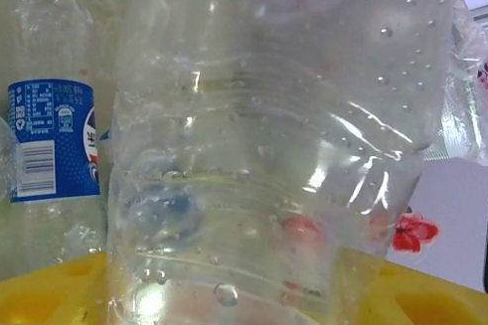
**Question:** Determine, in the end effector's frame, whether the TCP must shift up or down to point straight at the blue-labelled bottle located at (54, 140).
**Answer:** It's down.

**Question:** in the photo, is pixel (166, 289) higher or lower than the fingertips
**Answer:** In the photo, pixel (166, 289) appears lower than the fingertips.

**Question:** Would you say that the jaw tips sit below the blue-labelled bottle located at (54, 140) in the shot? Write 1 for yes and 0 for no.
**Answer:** 1.

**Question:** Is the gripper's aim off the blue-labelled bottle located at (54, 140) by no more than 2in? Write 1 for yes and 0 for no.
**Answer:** 0

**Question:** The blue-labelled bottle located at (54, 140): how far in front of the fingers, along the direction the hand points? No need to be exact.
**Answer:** Around 14cm to go.

